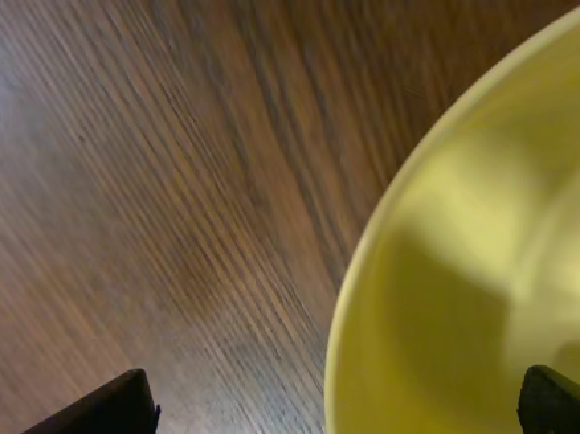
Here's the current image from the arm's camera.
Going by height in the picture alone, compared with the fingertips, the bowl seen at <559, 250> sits higher.
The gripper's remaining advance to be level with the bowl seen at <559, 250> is 2.2 centimeters.
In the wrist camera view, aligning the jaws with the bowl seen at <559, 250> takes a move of 5.4 centimeters to the right and 2.4 centimeters up.
